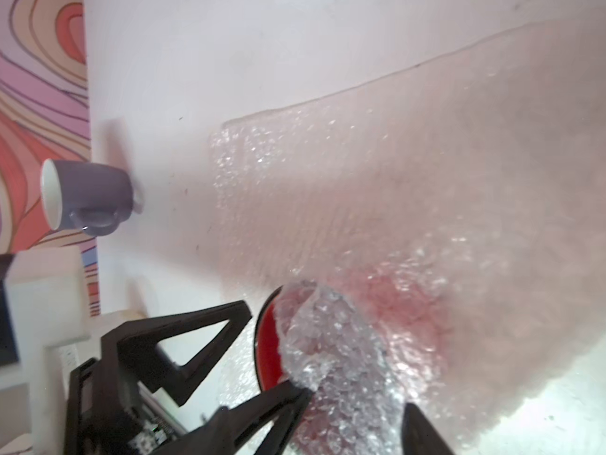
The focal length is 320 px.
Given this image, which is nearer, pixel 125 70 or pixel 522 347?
pixel 522 347

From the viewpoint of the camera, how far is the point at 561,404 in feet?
0.51

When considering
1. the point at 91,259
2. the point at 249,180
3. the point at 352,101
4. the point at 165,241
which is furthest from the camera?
the point at 91,259

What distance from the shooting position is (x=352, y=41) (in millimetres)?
231

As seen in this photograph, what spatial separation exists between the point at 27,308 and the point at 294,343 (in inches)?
4.37

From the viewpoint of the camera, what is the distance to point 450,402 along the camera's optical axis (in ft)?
0.63

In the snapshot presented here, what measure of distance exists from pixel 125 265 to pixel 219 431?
49.8 cm

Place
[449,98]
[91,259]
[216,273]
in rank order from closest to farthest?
1. [449,98]
2. [216,273]
3. [91,259]

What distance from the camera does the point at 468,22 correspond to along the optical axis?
18.1 cm

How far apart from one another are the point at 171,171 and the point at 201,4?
0.17m

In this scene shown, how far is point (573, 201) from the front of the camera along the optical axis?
0.493 feet

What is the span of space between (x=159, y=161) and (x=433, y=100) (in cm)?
35.4

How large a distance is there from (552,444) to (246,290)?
256mm

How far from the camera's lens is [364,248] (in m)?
0.23

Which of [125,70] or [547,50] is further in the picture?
[125,70]

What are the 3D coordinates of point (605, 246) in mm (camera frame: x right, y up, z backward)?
(146, -9, -143)

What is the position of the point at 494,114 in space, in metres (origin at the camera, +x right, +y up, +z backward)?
(0.107, 0.059, -0.173)

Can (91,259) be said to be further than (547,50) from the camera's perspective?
Yes

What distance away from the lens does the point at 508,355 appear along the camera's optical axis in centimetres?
17.1

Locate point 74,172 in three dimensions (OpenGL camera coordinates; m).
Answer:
(-0.287, 0.063, -0.422)

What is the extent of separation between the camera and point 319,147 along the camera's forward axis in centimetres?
25.3

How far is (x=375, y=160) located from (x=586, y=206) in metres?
0.12

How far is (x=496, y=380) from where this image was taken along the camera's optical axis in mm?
175
